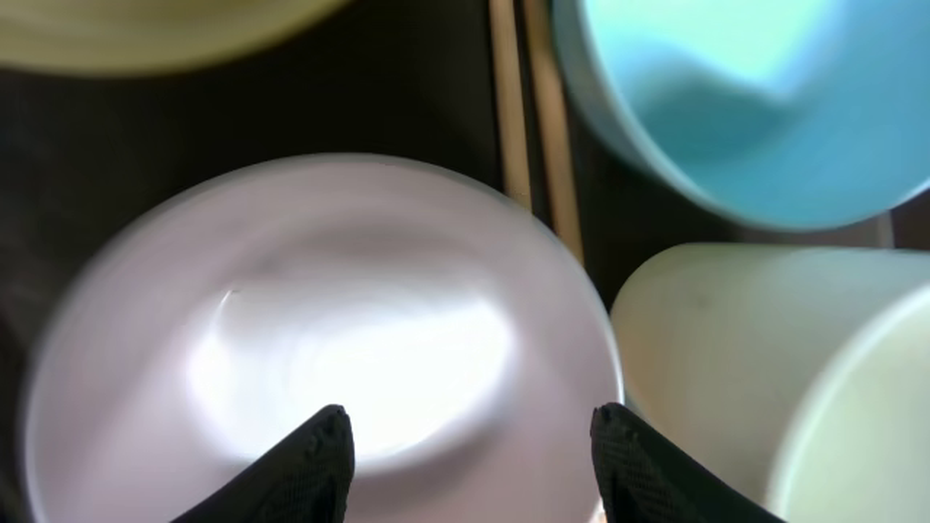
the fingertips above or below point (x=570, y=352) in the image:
below
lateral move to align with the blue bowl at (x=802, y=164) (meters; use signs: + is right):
+0.096
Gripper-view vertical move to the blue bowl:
up
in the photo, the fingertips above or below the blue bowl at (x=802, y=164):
below
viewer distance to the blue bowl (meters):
0.133
